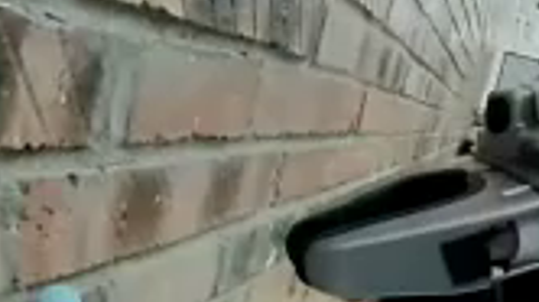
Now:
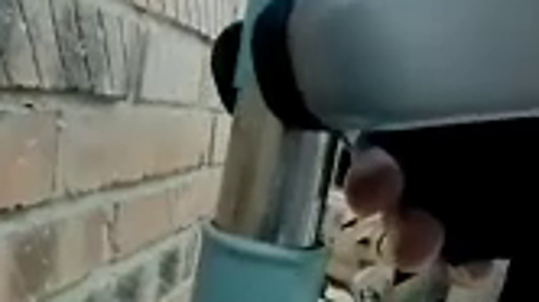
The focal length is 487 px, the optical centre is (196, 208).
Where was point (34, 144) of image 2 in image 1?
[241, 87]
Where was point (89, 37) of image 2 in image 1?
[290, 1]
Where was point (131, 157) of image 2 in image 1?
[302, 113]
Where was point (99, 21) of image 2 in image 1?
out of view
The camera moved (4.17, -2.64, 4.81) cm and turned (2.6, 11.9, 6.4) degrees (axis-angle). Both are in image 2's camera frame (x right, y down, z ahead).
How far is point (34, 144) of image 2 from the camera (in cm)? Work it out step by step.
In image 1: (241, 87)
Lens distortion: too large to triangulate
Depth by eye ≈ 24.0 cm
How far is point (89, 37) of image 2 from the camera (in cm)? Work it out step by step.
In image 1: (290, 1)
Lens distortion: too large to triangulate
Depth by eye ≈ 26.1 cm
